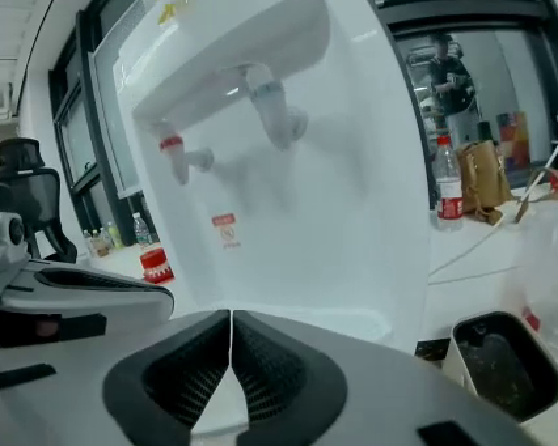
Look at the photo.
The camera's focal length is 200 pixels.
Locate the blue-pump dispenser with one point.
No blue-pump dispenser in view, so I can't say.
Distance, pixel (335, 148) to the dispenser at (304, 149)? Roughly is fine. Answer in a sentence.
The distance of pixel (335, 148) from the dispenser at (304, 149) is about 3cm.
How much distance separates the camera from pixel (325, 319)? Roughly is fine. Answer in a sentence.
Relative to the camera, pixel (325, 319) sits at a depth of 21cm.
